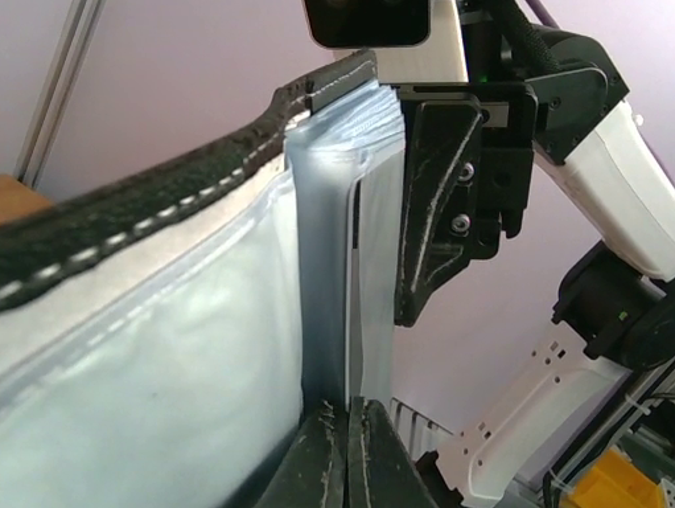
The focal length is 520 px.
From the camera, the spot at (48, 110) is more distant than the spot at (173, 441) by 757 millimeters.
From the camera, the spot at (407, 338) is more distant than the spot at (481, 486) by 352 millimeters.
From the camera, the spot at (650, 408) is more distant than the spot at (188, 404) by 703 millimeters.
